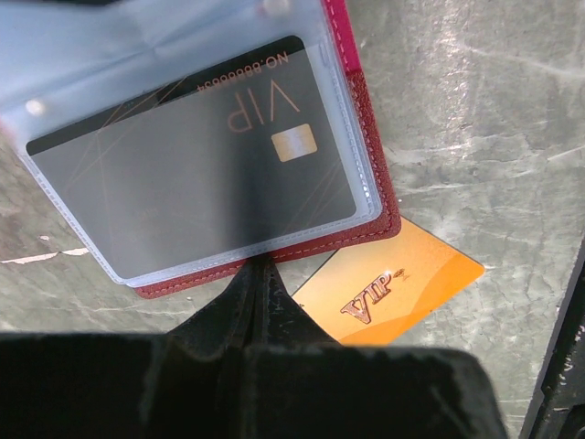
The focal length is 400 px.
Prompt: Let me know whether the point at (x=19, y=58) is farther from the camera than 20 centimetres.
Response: No.

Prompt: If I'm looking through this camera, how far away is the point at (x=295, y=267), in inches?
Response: 6.0 inches from the camera.

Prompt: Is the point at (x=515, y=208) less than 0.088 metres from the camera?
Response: No.

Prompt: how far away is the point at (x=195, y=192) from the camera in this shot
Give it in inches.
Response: Its depth is about 4.6 inches.

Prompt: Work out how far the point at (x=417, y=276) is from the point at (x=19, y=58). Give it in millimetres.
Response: Estimated: 146 millimetres.

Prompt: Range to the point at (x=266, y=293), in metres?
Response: The camera is 0.107 metres from the point at (x=266, y=293).

